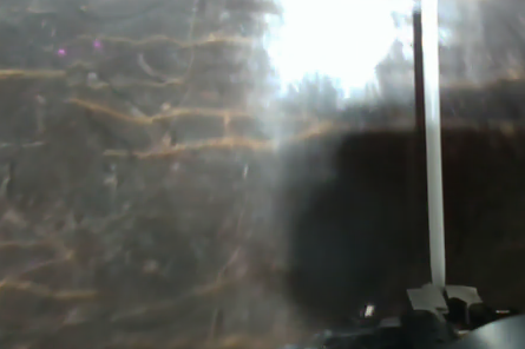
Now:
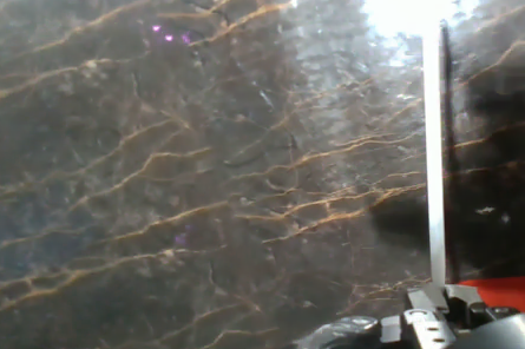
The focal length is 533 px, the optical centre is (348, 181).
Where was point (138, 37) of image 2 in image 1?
[31, 118]
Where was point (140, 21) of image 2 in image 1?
[41, 99]
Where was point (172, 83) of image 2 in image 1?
[63, 195]
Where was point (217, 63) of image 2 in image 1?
[139, 188]
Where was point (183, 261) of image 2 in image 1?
out of view
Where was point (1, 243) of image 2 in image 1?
out of view
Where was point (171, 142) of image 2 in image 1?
[34, 273]
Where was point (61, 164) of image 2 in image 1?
out of view
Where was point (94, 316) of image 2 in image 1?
out of view
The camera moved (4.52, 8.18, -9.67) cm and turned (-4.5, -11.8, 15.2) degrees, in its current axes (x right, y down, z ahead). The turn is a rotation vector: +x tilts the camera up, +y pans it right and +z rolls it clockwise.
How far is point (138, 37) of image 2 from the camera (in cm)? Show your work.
Match in image 1: (31, 118)
Lens distortion: small
Corrected for the turn = (31, 118) rotated by (4.5, 11.8, -15.2) degrees = (153, 148)
Disparity in y = 148 - 37 = 111 px
Pixels from centre = 148 - 181 = -33 px
Depth = (focal length · move down - pixels from centre · move ahead) / disparity = (533 · 8.18 - (-33) · (-9.67)) / 111 = (4359.94 - 319.11) / 111 = 4040.83 / 111 = 36.4 cm
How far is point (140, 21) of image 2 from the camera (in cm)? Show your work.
Match in image 1: (41, 99)
Lens distortion: small
Corrected for the turn = (41, 99) rotated by (4.5, 11.8, -15.2) degrees = (156, 129)
Disparity in y = 129 - 21 = 108 px
Pixels from centre = 129 - 181 = -52 px
Depth = (focal length · move down - pixels from centre · move ahead) / disparity = (533 · 8.18 - (-52) · (-9.67)) / 108 = (4359.94 - 502.84) / 108 = 3857.1 / 108 = 35.7 cm
